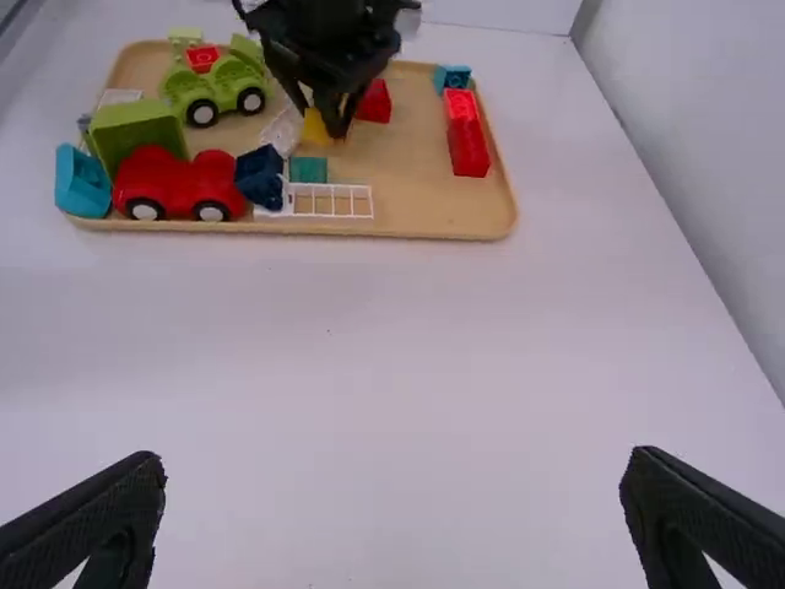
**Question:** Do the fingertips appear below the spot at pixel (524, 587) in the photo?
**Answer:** no

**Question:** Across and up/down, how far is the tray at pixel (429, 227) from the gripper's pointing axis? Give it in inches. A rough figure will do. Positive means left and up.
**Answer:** -1, -2

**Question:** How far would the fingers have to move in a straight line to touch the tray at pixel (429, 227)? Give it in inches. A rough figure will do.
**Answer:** 13

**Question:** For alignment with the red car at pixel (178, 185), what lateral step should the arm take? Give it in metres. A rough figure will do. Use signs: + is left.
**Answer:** 0.16

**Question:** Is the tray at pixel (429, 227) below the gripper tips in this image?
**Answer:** no

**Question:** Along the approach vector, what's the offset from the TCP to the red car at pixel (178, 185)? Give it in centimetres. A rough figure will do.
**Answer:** 29

